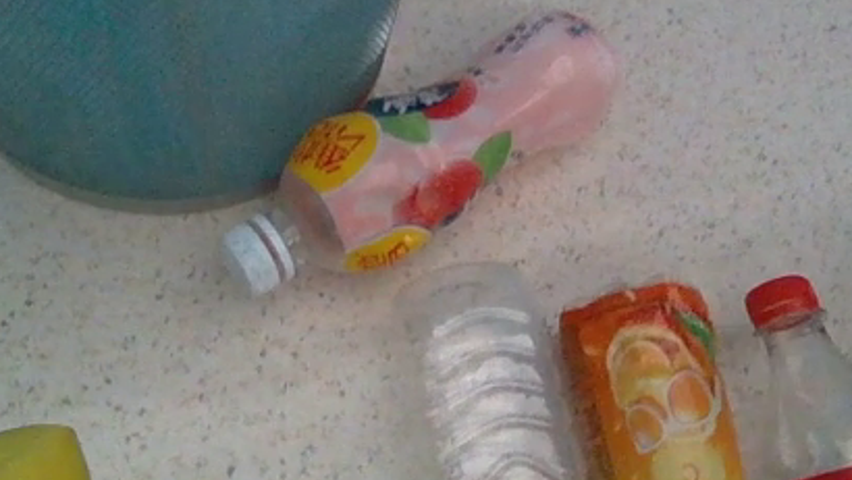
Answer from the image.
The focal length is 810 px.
**Question:** Would a robot be mistaken if it reported that the pink bottle at 379,177 appears right of the red cap at 784,298 in the camera image?
Options: no | yes
**Answer:** yes

**Question:** Swiping on a touchscreen showing this image from the red cap at 784,298 straight over to the pink bottle at 379,177, would the swipe go right or left?
Options: right | left
**Answer:** left

